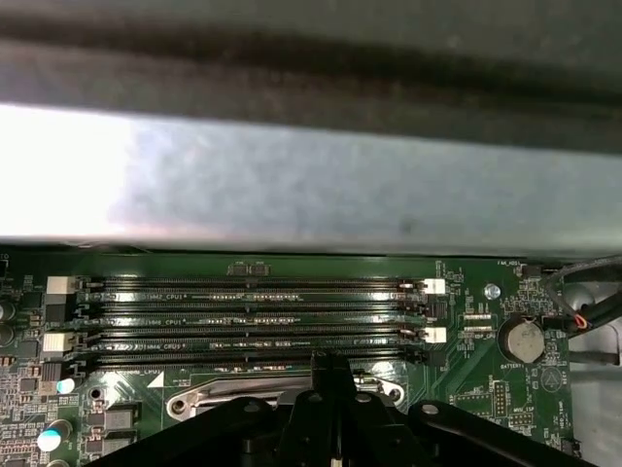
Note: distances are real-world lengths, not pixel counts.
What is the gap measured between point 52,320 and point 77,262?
0.028 metres

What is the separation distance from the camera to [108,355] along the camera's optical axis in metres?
0.155

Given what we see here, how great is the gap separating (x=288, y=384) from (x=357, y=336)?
0.122ft

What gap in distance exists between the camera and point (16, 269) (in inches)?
6.07

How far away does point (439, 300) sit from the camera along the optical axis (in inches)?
6.68

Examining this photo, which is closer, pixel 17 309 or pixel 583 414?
pixel 17 309

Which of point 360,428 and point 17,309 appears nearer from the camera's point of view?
point 360,428

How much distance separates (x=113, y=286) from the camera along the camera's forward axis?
0.158 m

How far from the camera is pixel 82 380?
153mm

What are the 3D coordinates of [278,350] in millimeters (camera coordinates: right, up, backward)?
(-13, -48, -168)

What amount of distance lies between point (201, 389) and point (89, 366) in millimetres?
44

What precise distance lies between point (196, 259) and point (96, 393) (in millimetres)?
67

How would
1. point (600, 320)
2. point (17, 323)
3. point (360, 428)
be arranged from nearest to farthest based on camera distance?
point (360, 428) < point (17, 323) < point (600, 320)

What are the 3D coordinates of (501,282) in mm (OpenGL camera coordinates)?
(97, -21, -194)

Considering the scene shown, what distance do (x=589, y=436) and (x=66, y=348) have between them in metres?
0.264

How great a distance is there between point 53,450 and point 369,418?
13.3 centimetres

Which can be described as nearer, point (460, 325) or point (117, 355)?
point (117, 355)

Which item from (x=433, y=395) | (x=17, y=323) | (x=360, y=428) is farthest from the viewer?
(x=433, y=395)

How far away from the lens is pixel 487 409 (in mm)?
186

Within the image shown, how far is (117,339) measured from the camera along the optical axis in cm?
15.6

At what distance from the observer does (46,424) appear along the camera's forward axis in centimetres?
15.1

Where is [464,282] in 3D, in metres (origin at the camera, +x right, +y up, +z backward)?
(0.077, -0.021, -0.190)

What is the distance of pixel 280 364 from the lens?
0.168 m
